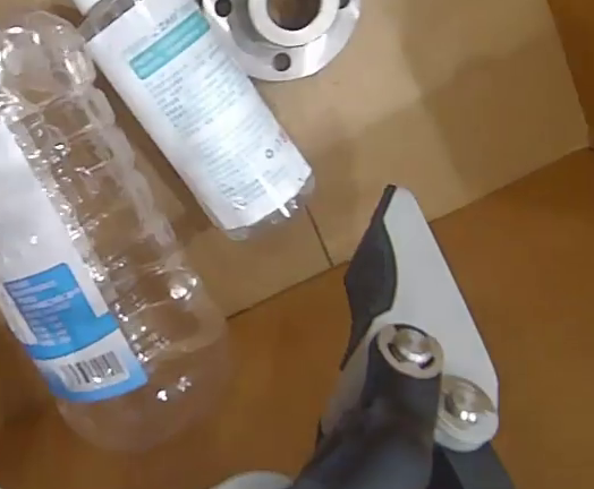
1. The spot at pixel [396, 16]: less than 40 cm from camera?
yes
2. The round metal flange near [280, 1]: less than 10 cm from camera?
no
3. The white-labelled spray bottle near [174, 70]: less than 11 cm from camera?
no
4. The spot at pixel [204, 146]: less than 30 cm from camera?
yes
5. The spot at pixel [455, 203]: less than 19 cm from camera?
no
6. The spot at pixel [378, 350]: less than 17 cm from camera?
yes
